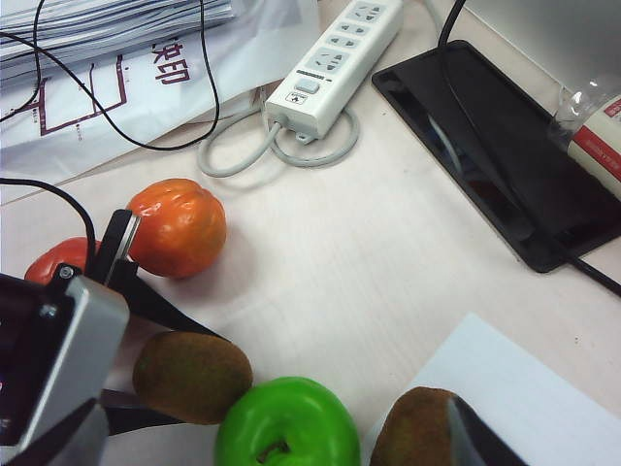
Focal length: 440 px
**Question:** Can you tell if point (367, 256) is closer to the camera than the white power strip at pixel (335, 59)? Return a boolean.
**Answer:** True

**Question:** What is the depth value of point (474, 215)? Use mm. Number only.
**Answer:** 366

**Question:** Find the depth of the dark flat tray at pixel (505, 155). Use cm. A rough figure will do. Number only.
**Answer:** 38

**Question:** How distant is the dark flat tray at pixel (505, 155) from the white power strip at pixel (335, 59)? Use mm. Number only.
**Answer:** 183

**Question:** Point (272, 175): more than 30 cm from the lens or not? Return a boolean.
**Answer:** True

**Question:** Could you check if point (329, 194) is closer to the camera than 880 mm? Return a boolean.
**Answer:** True

